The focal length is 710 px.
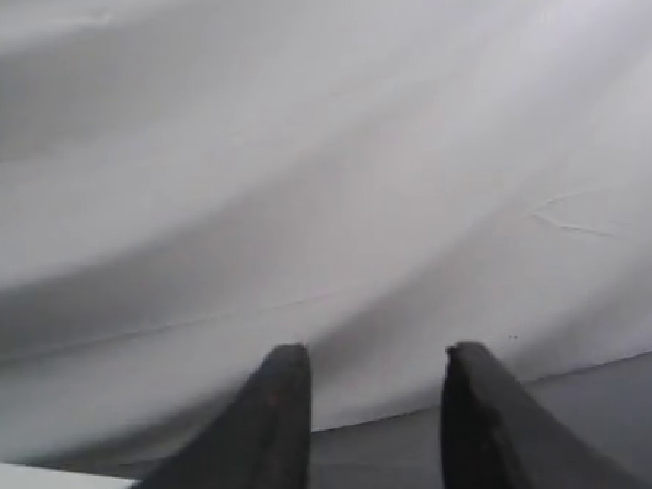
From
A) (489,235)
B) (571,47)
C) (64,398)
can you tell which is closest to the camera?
(571,47)

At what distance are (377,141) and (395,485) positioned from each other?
1.598ft

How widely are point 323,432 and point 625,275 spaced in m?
0.44

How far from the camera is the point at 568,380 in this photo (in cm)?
91.3

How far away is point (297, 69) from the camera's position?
78.1 cm

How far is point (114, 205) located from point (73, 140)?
8.4cm

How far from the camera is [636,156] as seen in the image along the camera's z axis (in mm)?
797

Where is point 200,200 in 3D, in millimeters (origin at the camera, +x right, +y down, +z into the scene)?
(-145, -51, 839)

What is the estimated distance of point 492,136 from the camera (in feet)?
2.61

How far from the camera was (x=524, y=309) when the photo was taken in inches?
34.48

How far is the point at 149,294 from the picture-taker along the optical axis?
895 millimetres

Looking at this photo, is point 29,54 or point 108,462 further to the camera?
point 108,462

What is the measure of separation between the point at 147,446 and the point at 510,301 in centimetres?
51.3

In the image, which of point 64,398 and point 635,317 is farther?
point 64,398

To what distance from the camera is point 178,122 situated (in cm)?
81.0

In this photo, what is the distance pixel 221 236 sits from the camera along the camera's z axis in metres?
0.86

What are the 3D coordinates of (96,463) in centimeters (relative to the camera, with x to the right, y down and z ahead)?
(-30.5, 29.3, 99.4)

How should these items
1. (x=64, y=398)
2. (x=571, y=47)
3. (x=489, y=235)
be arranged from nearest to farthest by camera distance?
(x=571, y=47)
(x=489, y=235)
(x=64, y=398)

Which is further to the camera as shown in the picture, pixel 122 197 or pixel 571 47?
pixel 122 197

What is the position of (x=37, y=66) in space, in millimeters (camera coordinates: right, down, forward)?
(-311, -193, 801)

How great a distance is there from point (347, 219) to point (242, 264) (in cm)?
14.0

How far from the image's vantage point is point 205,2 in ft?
2.51

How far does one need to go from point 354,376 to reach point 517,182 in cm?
32.3
